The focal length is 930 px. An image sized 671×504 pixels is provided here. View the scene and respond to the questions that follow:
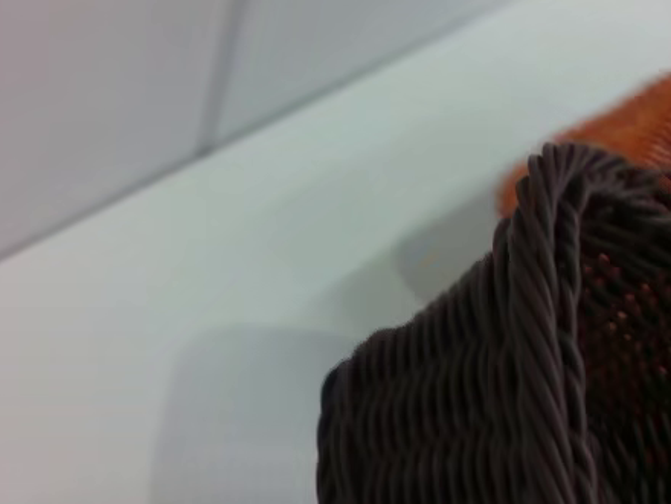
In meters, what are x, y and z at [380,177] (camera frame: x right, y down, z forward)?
(0.029, -0.047, 0.590)

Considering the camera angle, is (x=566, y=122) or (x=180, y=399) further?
(x=566, y=122)

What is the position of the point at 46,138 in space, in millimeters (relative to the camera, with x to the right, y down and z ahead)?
(-140, -55, 451)

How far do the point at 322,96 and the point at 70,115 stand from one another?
21.7 centimetres

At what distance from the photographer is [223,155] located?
0.572 meters

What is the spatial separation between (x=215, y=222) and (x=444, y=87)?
220 mm

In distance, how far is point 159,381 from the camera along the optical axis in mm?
471

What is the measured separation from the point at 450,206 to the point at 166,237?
186mm

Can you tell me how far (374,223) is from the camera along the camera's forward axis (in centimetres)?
57.0

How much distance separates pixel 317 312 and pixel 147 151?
132mm

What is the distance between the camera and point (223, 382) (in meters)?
0.479

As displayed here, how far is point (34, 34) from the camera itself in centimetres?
38.8

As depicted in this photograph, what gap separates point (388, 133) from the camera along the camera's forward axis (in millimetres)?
621

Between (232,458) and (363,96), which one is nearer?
(232,458)

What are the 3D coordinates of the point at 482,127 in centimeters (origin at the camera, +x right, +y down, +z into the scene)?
(10.3, -8.7, 64.9)

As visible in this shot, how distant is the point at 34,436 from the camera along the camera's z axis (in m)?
0.439

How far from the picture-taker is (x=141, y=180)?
0.541 meters

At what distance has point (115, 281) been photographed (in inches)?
19.65

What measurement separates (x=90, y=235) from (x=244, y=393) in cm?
12.7

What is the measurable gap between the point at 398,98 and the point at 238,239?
7.12 inches
